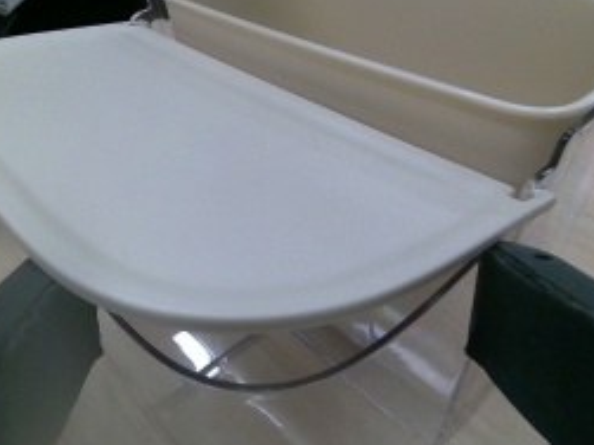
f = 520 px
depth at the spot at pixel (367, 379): 22.1 cm.
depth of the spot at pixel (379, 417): 20.8 cm.
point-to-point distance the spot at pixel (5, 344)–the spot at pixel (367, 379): 18.0 cm.
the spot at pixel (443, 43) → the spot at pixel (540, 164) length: 9.8 cm.
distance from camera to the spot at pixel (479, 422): 20.6 cm.
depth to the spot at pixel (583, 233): 28.4 cm.
